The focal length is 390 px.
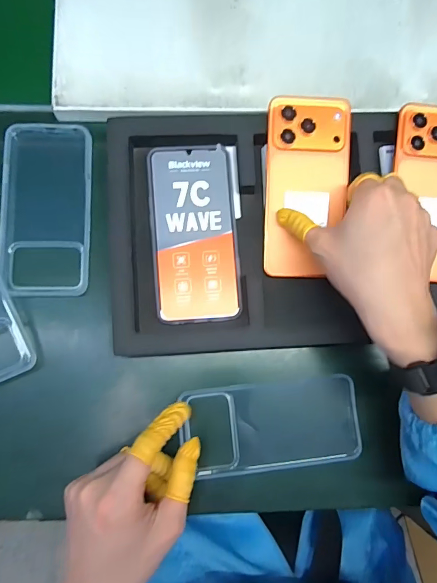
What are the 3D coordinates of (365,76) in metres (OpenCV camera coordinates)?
(0.150, -0.217, 0.404)

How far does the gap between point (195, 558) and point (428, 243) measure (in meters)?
0.379

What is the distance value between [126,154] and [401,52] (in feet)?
0.991

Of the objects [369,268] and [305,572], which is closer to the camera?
[369,268]

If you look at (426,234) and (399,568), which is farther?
(399,568)

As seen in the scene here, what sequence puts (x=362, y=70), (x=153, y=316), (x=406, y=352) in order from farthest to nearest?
(x=362, y=70)
(x=153, y=316)
(x=406, y=352)

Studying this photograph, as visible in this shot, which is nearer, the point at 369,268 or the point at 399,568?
the point at 369,268

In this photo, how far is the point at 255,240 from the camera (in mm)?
373

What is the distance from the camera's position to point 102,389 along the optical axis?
37.4 centimetres

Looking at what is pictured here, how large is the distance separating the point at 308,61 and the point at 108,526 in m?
0.449

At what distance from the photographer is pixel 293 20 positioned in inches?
16.19

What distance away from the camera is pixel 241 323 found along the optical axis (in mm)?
362

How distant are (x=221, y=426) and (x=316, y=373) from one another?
10.5cm

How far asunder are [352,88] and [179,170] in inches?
7.75

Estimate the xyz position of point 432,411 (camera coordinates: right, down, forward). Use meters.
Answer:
(0.164, 0.093, 0.286)

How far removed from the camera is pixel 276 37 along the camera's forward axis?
0.407 metres

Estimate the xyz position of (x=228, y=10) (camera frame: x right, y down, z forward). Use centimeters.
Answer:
(1.2, -28.2, 41.2)

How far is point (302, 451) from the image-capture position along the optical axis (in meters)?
0.362

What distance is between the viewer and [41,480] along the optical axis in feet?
1.167

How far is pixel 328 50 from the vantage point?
410 millimetres

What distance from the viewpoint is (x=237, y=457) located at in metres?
0.356

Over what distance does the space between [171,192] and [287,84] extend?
16.1cm

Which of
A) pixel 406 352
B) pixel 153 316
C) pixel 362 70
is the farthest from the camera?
pixel 362 70
